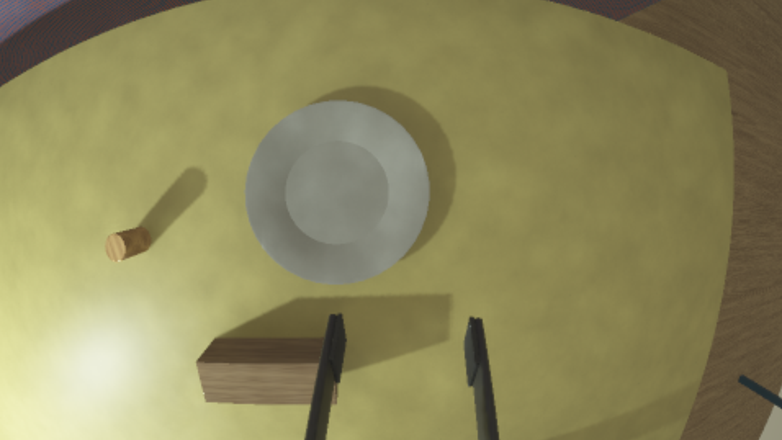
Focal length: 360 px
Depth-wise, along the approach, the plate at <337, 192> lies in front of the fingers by 27 cm.
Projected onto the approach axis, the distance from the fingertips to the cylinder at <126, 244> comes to 17 cm.
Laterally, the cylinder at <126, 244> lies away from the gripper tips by 32 cm to the left.
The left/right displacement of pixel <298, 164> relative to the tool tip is 13 cm to the left.
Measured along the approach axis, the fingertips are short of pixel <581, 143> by 36 cm.
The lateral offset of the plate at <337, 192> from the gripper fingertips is 8 cm to the left.
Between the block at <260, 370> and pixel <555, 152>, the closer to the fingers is the block at <260, 370>.
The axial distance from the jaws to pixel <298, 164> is 28 cm.
